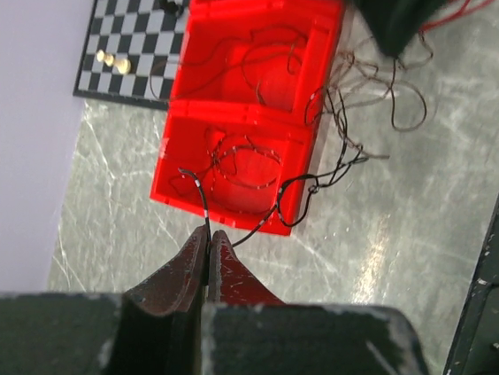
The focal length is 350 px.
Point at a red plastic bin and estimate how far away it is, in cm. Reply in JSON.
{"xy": [241, 153], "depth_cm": 46.2}
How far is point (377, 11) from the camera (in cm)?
23.1
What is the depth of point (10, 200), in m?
0.660
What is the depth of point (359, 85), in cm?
37.8
